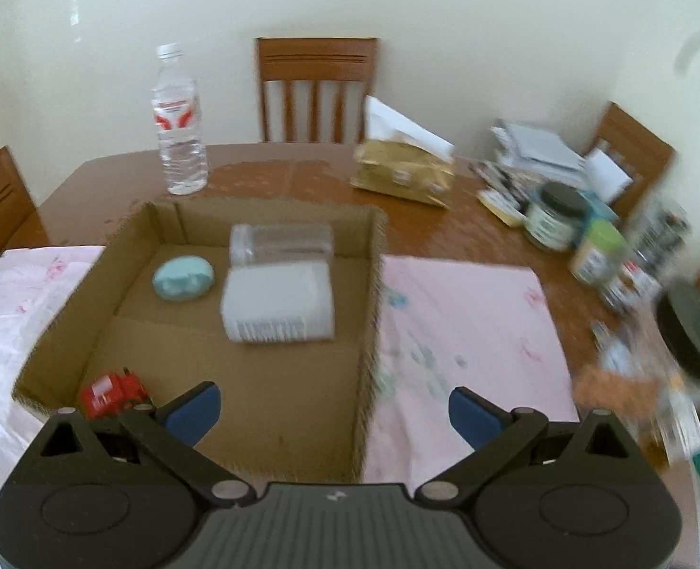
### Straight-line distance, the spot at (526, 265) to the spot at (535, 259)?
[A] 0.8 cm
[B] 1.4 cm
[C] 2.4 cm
[C]

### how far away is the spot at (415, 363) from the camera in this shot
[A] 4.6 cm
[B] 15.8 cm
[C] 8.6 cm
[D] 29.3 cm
[D]

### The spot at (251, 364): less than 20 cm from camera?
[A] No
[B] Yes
[A]

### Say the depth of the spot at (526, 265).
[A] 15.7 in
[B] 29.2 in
[A]

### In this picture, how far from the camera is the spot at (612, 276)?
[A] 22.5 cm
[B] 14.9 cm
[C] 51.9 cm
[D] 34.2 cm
[D]

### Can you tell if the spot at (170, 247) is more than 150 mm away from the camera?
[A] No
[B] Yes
[B]

